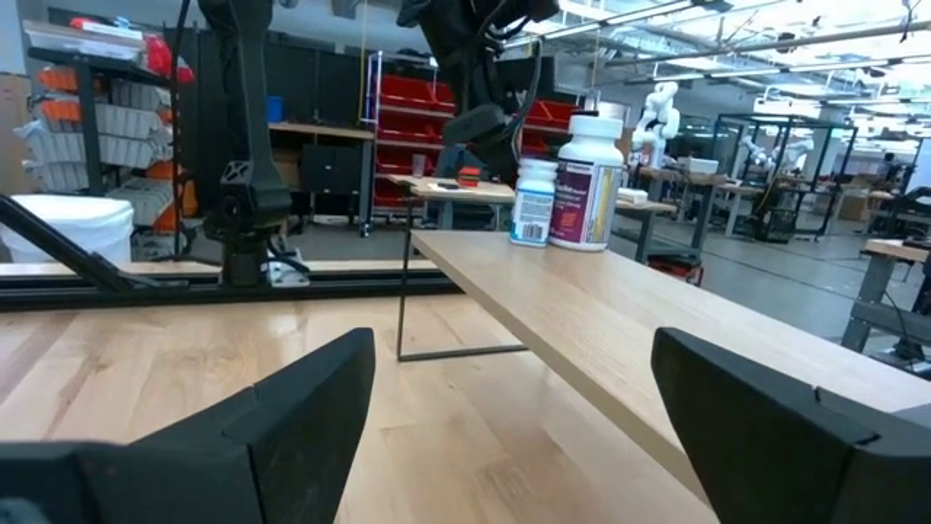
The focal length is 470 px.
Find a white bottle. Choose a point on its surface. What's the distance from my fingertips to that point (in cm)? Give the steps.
Where the fingertips would meet: pixel (512, 343), depth ≈ 10.9 cm
White bottle: pixel (538, 169), depth ≈ 44.7 cm
Forward = object depth - fingertip depth = 44.7 - 10.9 = 33.8 cm
Right of the fingertips ≈ 5.8 cm
Down from the fingertips ≈ -10.7 cm
Total distance = sqrt(forward^2 + right^2 + down^2) = sqrt(33.8^2 + 5.8^2 + (-10.7)^2) = 35.9 cm
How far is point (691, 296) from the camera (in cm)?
36.9
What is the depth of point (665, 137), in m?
3.157
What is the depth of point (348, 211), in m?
3.767
